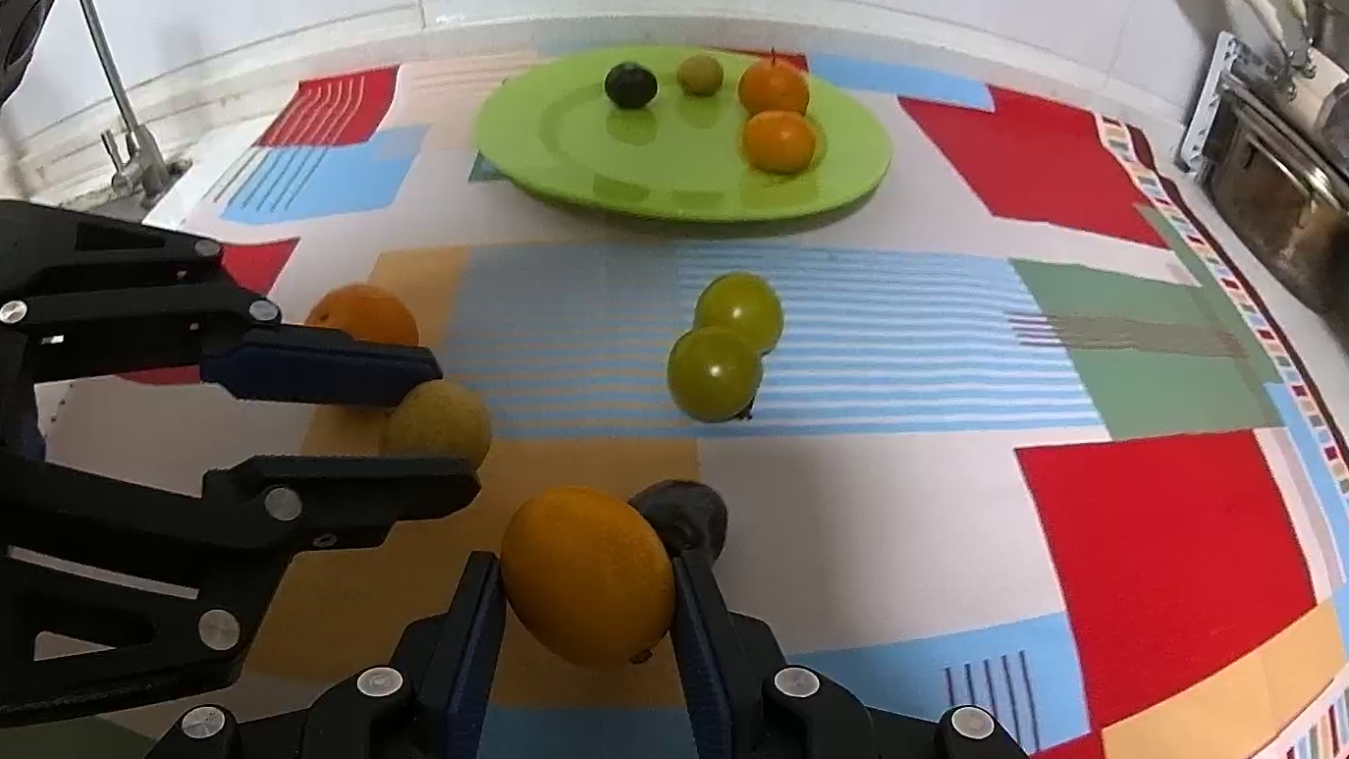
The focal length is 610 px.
Which is the more distant of the round orange located at [367, 312] and the big orange fruit located at [771, 86]? the big orange fruit
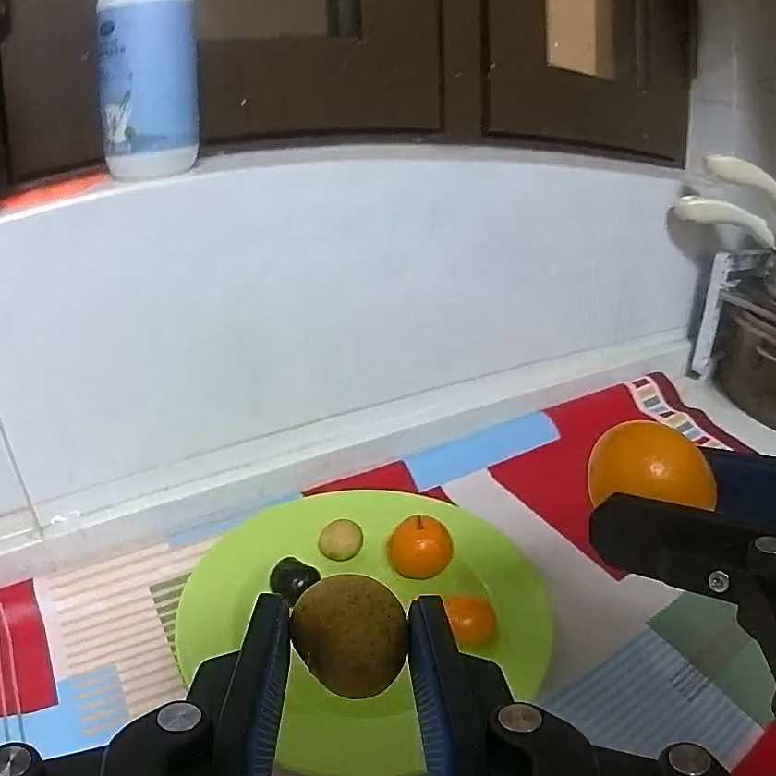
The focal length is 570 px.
Which is the more distant of the green plate located at [326, 738] and the large orange located at [649, 459]? the green plate
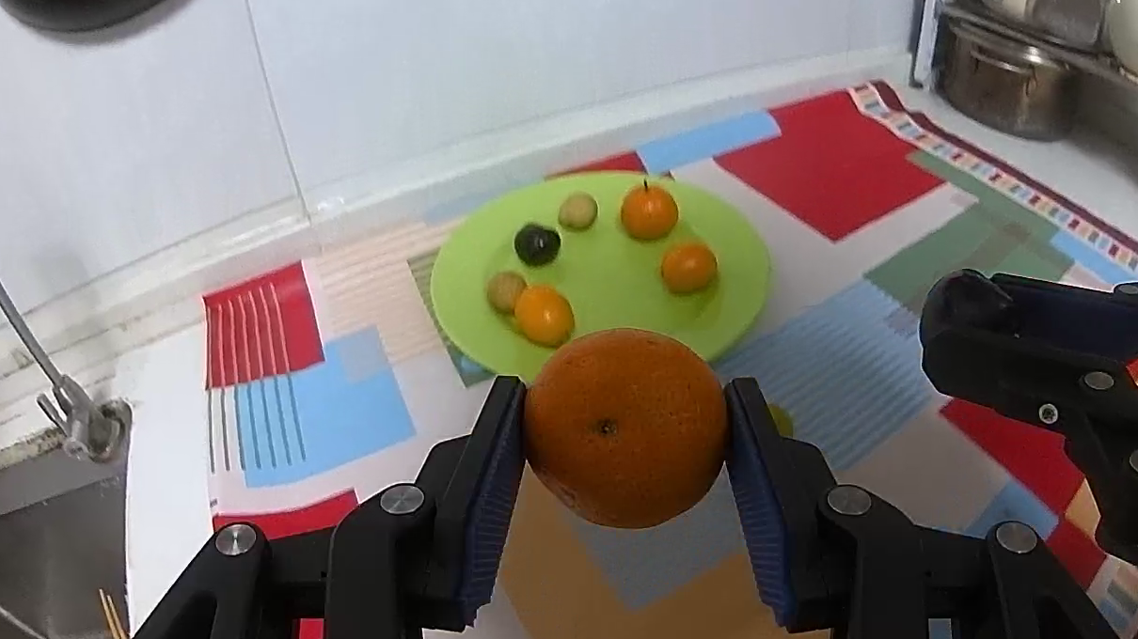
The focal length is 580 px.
Which is the more distant of the large orange located at [628, 423] and the dark fruit located at [539, 245]? the dark fruit
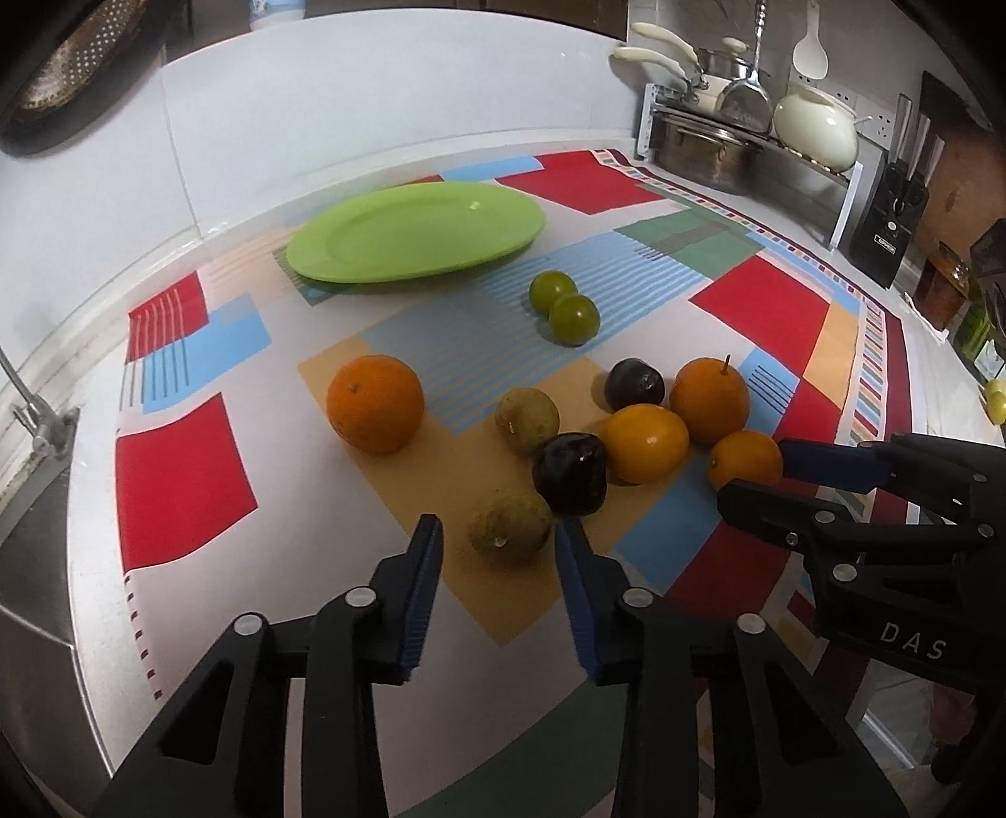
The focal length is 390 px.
Which is the more distant of the orange fruit located at [375, 407] and the lime green plate located at [410, 231]? the lime green plate
